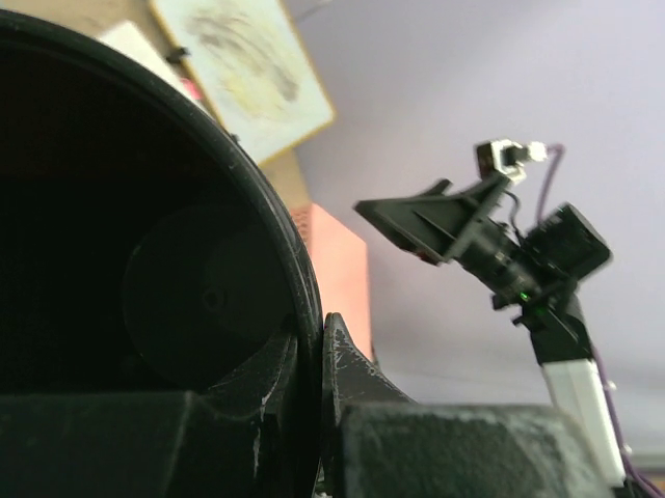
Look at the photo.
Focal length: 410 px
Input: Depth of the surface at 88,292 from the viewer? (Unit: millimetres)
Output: That's 195 millimetres.
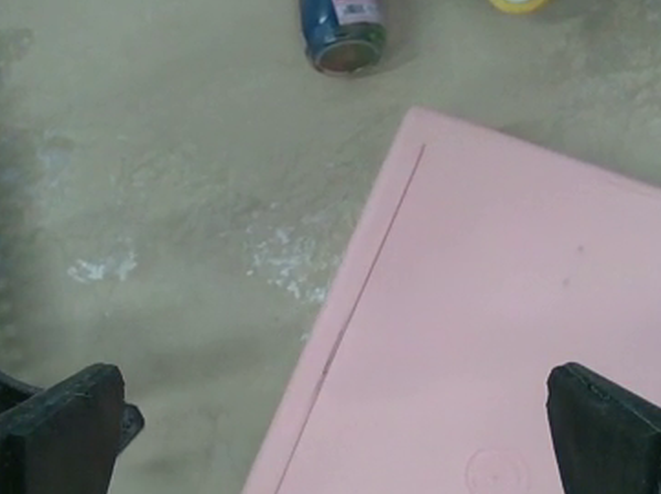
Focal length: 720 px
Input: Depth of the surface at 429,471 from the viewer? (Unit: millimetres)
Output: That's 290 millimetres.
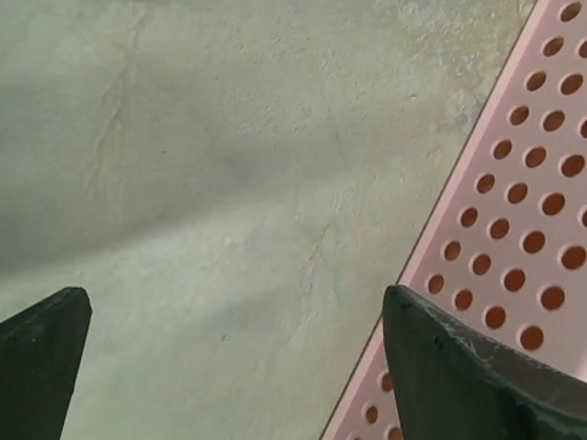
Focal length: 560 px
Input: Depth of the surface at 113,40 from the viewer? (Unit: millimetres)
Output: That's 164 millimetres.
